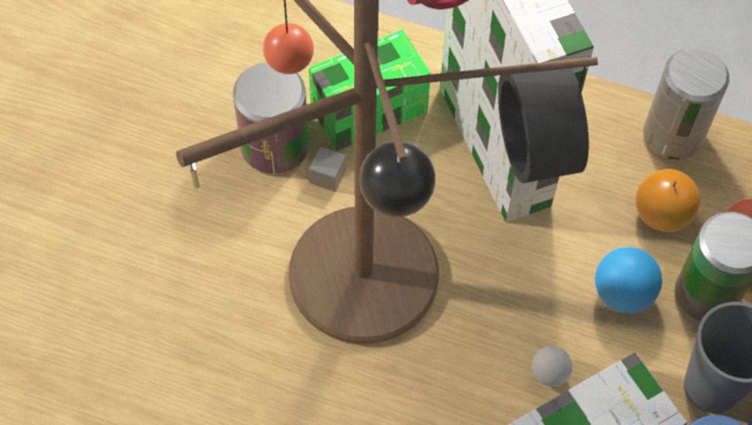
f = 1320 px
sensor-to-ball at x=288, y=49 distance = 3.5 feet
estimated depth of the surface at x=654, y=117 = 4.6 feet
lens-to-surface at x=650, y=88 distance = 7.5 feet
